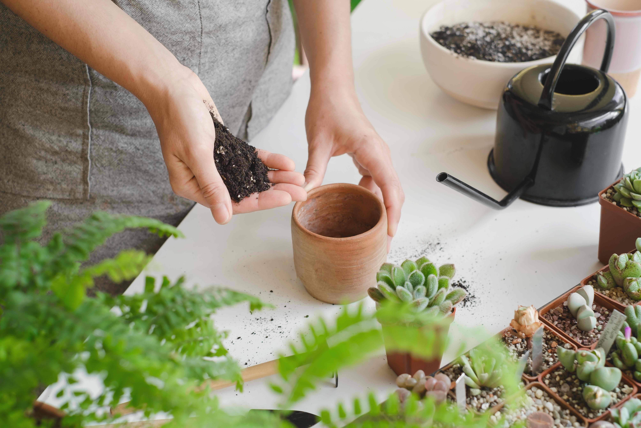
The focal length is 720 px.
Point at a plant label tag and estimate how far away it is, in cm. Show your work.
Position in the image: (611, 330)
Opposite edges: (603, 350), (619, 312)
Apparent span = √((619 - 603)² + (350 - 312)²) = 41 px
Actual span ≈ 3.1 cm
Depth = focal length × actual span / apparent span = 720 × 3.1 / 41 = 54.4 cm
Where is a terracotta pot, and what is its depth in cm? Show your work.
Position in the image: (339, 242)
Opposite edges: (335, 302), (343, 183)
Apparent span = √((343 - 335)² + (302 - 183)²) = 119 px
Actual span ≈ 11.1 cm
Depth = focal length × actual span / apparent span = 720 × 11.1 / 119 = 67.2 cm
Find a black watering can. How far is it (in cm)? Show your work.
Position in the image: (557, 130)
Opposite edges: (504, 207), (613, 20)
Apparent span = √((613 - 504)² + (207 - 20)²) = 216 px
Actual span ≈ 22.5 cm
Depth = focal length × actual span / apparent span = 720 × 22.5 / 216 = 75.0 cm
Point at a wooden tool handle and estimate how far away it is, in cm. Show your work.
Position in the image: (221, 384)
Opposite edges: (111, 412), (277, 366)
Apparent span = √((277 - 111)² + (412 - 366)²) = 172 px
Actual span ≈ 14.6 cm
Depth = focal length × actual span / apparent span = 720 × 14.6 / 172 = 61.1 cm
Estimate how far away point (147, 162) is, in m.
0.857
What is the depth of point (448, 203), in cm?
80.6
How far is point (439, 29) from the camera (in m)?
0.949
